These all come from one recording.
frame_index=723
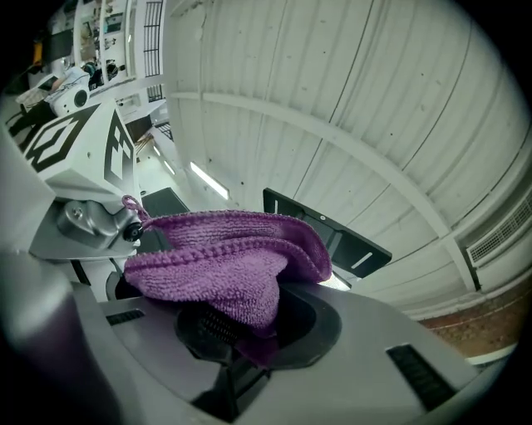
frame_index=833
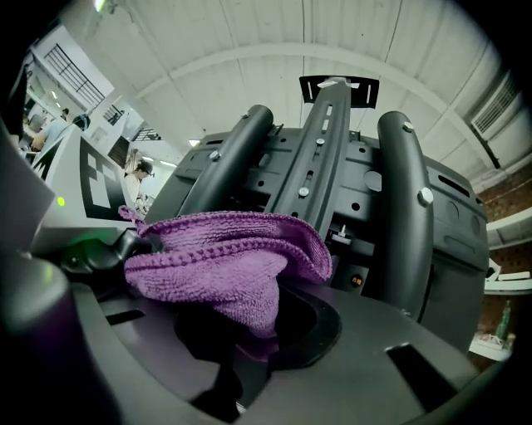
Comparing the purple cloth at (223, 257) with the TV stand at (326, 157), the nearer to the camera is the purple cloth.
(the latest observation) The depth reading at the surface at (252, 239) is 5.8 cm.
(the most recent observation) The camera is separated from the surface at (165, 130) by 248.9 cm.
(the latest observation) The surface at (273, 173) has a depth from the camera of 17.3 cm.
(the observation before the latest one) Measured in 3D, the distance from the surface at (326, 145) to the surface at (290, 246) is 128.8 cm.
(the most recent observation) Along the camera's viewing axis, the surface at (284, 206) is 14.4 cm out.
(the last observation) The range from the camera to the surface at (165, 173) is 454.6 cm.
